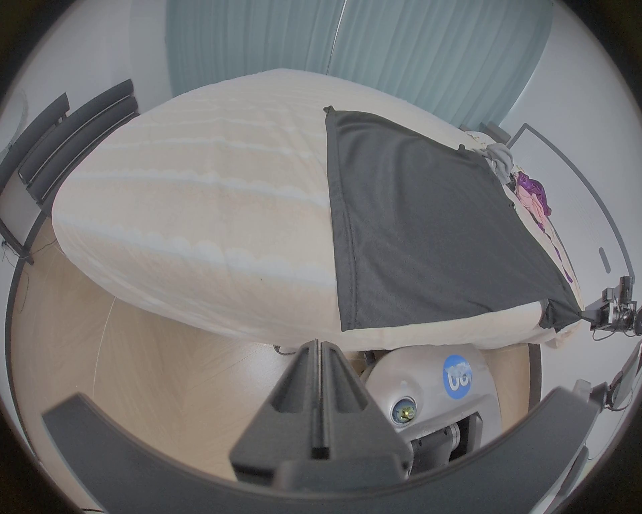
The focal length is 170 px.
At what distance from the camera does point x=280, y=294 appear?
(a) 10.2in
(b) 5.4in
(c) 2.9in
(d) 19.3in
b
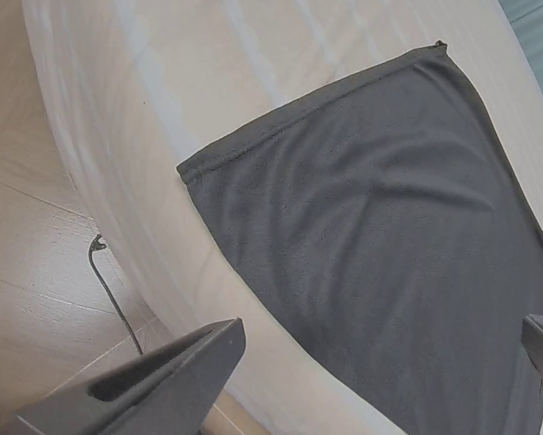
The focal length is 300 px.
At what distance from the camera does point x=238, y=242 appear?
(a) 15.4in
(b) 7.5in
b
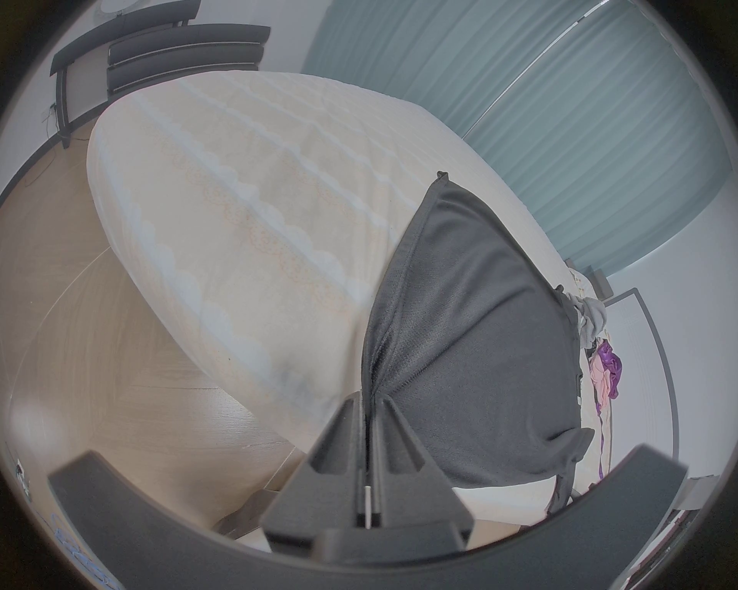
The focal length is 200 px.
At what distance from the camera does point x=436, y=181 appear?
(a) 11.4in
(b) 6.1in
a
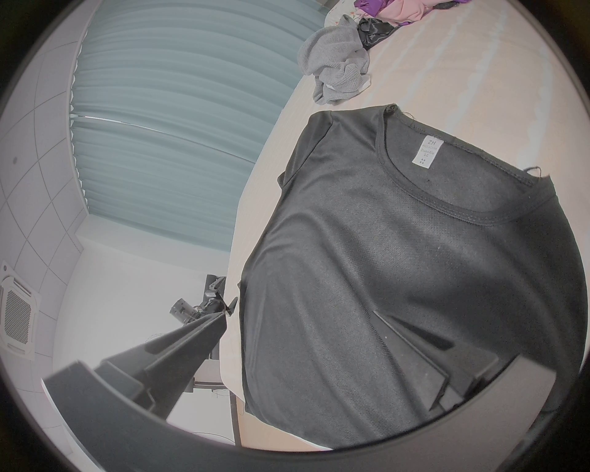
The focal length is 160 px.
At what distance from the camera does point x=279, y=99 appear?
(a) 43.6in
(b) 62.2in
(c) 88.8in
a
